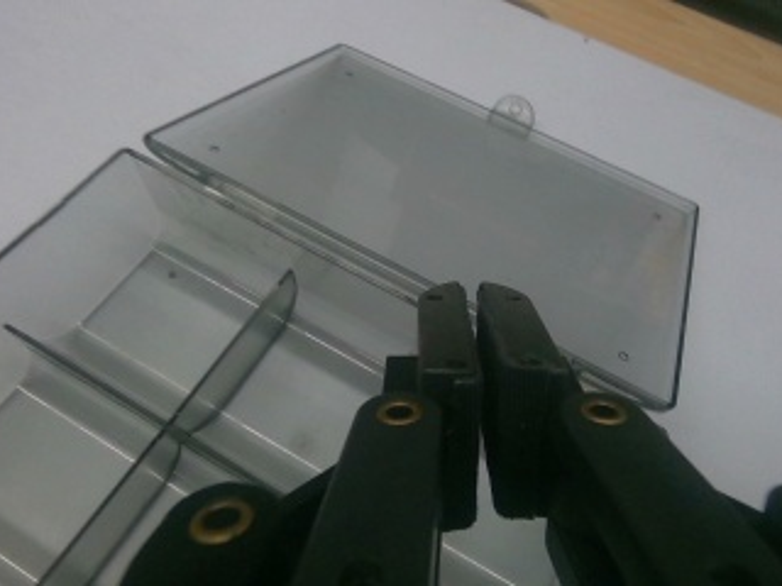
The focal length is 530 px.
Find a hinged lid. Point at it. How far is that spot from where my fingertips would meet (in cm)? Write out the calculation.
Where the fingertips would meet: at (454, 323), depth ~ 11.2 cm
Hinged lid: at (414, 179), depth ~ 22.8 cm
Ahead = object depth - fingertip depth = 22.8 - 11.2 = 11.6 cm
Right of the fingertips ~ -0.8 cm
Down from the fingertips ~ -5.5 cm
Total distance = sqrt(ahead**2 + right**2 + down**2) = sqrt(11.6**2 + (-0.8)**2 + (-5.5)**2) = 12.9 cm
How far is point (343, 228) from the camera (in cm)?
21.1
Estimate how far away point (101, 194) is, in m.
0.16
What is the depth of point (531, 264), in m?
0.21
